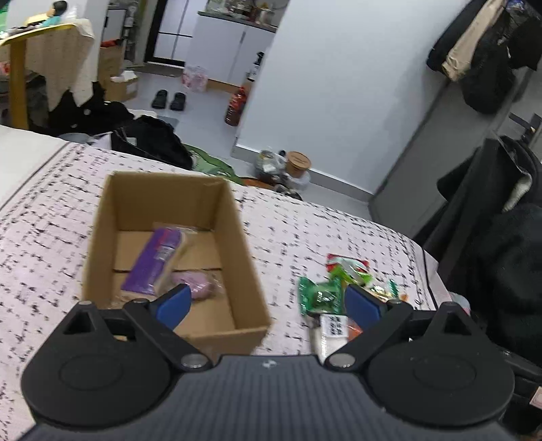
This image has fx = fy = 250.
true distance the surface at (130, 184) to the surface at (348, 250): 0.352 metres
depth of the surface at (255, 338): 0.192 metres
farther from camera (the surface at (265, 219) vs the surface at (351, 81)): the surface at (351, 81)
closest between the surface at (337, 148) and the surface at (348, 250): the surface at (348, 250)
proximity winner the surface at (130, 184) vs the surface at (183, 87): the surface at (130, 184)
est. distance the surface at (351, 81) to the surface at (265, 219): 1.072 metres
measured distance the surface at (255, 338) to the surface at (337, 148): 1.351 metres
